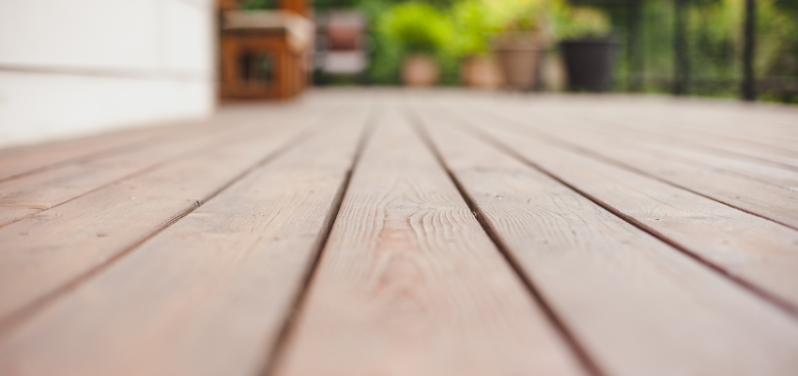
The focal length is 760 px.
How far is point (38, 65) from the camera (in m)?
2.430
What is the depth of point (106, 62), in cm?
268.3
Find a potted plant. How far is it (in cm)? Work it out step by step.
Location: (587, 47)
Edges: (575, 7), (598, 91)
Apparent span = sqrt((598 - 575)**2 + (91 - 7)**2) = 87 px
True span ~ 57.0 cm
Distance from the camera = focal length * true span / apparent span = 760 * 57.0 / 87 = 497.9 cm
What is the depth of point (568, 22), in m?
5.945
